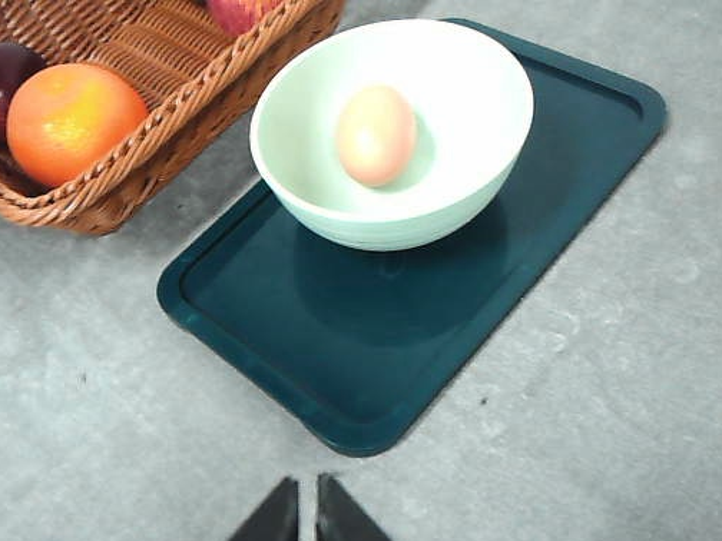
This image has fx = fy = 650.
- If the bowl at <467, 89> rested centered on top of the egg at <377, 128>, would it hide the egg at <377, 128> from a camera looking straight down?
- yes
- In a largest-first ranking, would it be wrong to place the bowl at <467, 89> behind the egg at <377, 128>?
- yes
